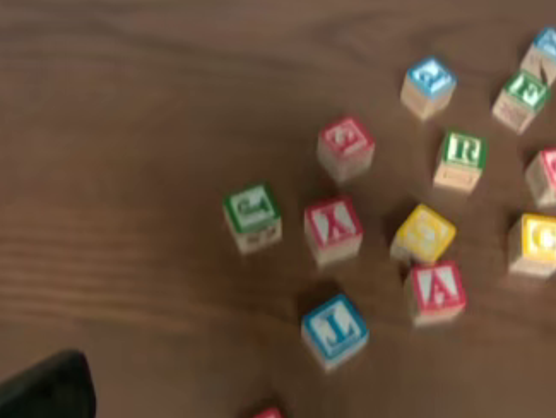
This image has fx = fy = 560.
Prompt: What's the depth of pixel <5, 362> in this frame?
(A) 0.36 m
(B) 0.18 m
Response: A

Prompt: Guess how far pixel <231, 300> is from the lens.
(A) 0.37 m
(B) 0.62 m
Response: A

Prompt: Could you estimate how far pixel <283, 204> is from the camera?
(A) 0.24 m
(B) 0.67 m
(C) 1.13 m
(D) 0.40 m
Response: D

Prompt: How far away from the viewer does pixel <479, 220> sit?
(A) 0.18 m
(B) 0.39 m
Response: B

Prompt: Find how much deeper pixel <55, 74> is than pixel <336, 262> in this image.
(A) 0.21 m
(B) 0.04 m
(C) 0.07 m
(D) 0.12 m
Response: C

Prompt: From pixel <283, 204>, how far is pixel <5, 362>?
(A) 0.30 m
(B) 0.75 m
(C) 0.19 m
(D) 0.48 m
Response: C

